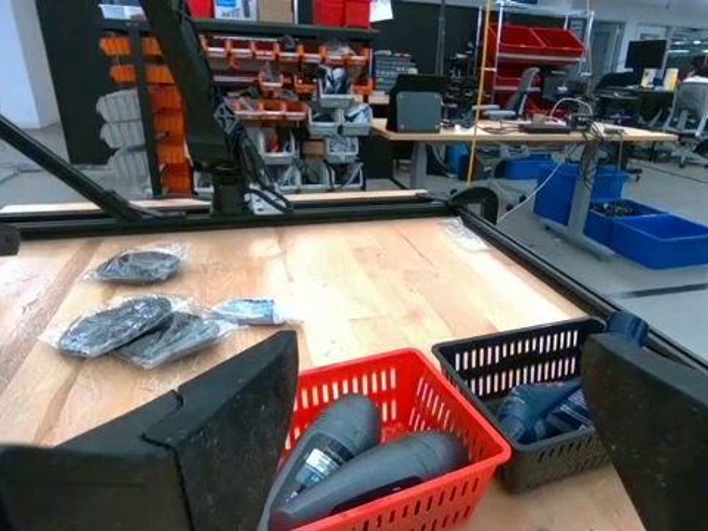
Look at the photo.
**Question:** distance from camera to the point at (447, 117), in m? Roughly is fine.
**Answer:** 2.68 m

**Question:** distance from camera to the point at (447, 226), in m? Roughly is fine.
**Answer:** 0.75 m

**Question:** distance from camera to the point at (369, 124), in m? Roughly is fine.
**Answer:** 2.31 m

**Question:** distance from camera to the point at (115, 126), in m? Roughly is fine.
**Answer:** 2.50 m

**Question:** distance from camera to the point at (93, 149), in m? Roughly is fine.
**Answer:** 3.64 m

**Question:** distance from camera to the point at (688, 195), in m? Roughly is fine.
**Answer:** 4.30 m

